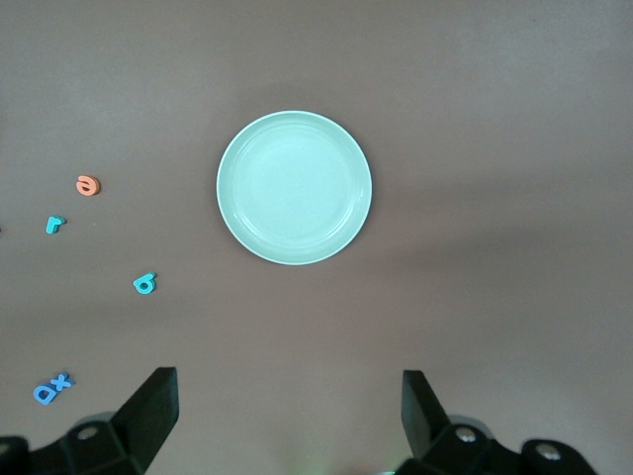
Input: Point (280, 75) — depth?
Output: Around 476 millimetres.
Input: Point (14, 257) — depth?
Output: Around 531 millimetres.
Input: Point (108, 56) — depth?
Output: Around 465 millimetres.
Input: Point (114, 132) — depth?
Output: Around 489 millimetres.
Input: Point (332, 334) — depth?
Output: Around 575 millimetres.
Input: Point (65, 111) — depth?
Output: Around 481 millimetres.
